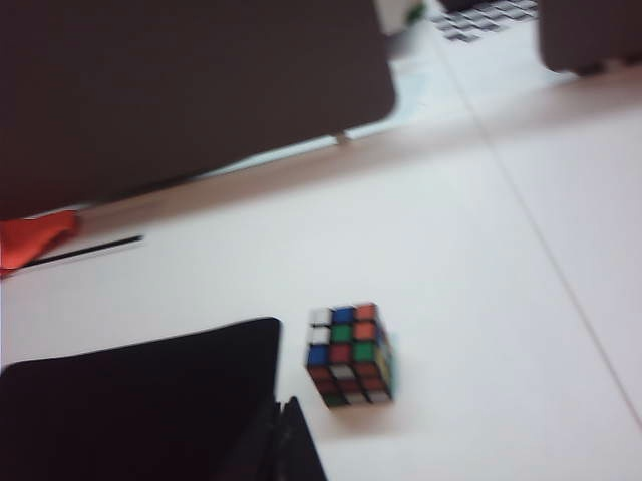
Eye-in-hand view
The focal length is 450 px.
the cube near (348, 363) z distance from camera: 13 inches.
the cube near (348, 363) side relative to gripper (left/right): Right.
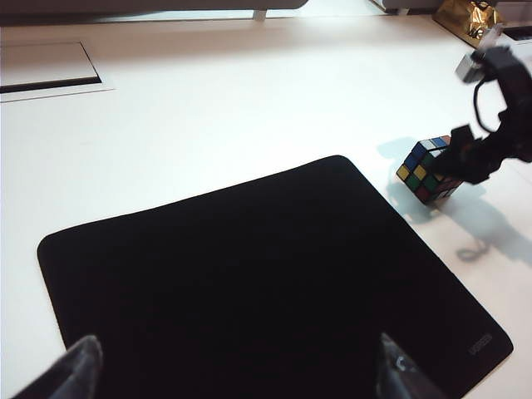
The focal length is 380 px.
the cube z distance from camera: 19 inches.
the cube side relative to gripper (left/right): Right.
